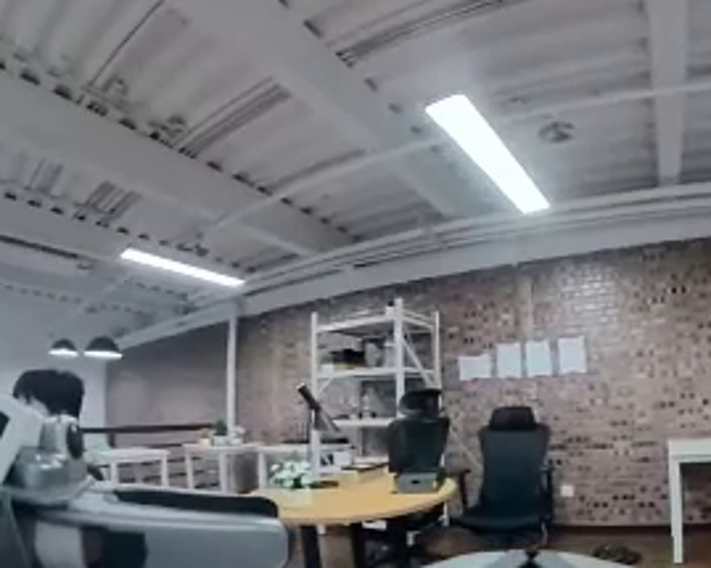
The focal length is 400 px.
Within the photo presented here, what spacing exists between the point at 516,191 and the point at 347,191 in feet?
5.663

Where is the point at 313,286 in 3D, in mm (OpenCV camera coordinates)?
(-464, 26, 4669)

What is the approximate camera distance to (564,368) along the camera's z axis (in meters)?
2.744

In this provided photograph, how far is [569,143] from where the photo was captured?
250.5 cm

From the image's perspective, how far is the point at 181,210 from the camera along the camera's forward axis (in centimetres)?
407.9

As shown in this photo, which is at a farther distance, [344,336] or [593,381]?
[344,336]

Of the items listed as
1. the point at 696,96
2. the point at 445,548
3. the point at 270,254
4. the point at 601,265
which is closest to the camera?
the point at 696,96

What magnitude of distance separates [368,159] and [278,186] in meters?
1.368

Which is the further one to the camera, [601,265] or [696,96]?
[601,265]

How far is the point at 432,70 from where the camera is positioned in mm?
2194

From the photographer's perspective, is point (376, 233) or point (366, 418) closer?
point (366, 418)

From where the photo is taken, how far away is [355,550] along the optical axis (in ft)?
6.102

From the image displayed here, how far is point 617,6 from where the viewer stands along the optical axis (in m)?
1.473

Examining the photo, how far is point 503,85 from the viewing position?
2181 mm

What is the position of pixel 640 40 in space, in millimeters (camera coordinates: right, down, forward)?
(1307, -1368, 1586)

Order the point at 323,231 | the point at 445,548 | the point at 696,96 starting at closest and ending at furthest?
1. the point at 696,96
2. the point at 445,548
3. the point at 323,231

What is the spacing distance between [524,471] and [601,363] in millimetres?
1076

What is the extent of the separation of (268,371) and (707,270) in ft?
15.366

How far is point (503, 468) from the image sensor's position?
232.3 cm

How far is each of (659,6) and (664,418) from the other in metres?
2.606

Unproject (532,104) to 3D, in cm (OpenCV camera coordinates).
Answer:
(100.3, -117.2, 226.9)

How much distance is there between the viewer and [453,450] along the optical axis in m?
3.229

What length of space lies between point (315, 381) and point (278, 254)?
1803 mm
